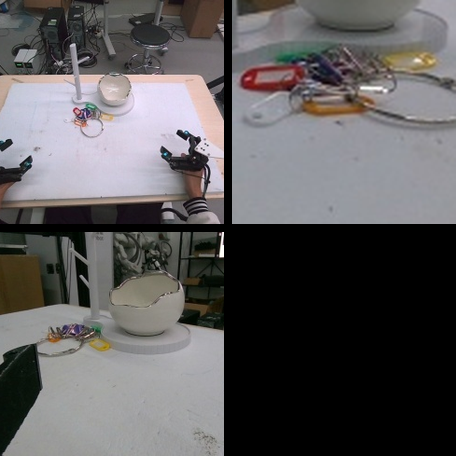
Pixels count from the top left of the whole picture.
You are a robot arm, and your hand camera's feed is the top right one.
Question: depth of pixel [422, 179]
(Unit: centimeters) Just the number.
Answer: 26

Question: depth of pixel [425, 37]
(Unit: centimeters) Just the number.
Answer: 44

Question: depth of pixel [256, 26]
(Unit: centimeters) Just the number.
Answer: 48

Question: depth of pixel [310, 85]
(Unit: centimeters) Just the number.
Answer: 34

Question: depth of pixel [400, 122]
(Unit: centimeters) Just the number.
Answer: 31

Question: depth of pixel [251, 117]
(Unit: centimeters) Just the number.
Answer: 30

